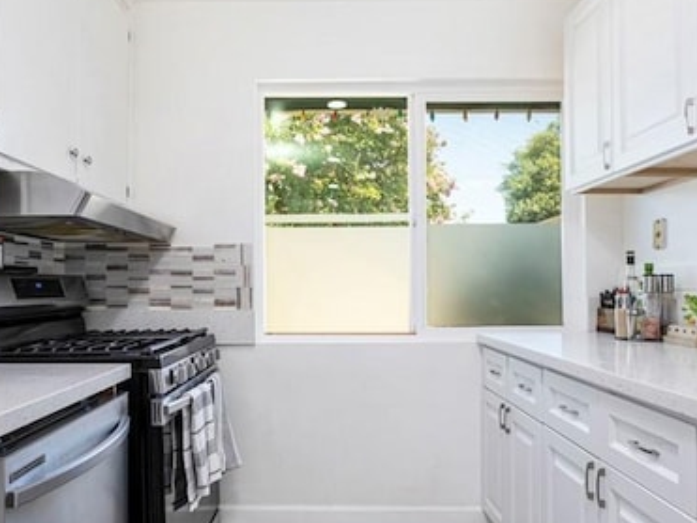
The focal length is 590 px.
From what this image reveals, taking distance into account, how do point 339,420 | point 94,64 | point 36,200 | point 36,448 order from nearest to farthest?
point 36,448
point 36,200
point 94,64
point 339,420

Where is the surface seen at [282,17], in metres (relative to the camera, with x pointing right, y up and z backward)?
(-0.31, 1.12, -2.77)

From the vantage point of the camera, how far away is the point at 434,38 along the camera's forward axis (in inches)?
111

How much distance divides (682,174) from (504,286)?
91 centimetres

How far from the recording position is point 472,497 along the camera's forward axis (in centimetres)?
270

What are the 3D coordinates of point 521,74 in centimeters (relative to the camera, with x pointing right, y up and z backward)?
(79, 85, -283)

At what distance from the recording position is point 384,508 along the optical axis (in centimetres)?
267

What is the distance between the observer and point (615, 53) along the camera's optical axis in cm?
221

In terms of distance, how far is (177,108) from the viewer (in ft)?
8.96

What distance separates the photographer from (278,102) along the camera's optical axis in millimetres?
2875

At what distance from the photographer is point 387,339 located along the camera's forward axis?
2772 millimetres

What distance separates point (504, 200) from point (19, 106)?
2.10 metres

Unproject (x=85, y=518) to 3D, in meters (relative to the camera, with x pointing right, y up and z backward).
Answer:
(-0.62, -0.61, -1.34)

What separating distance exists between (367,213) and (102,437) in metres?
1.71

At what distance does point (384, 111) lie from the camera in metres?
2.91

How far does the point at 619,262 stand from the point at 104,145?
2281 mm

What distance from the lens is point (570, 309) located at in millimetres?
2828

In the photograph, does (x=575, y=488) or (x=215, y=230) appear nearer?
(x=575, y=488)

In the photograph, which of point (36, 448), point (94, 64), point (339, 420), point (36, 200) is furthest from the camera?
point (339, 420)

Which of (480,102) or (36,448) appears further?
(480,102)

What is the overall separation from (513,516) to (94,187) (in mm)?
2029

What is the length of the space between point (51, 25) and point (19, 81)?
0.31 metres
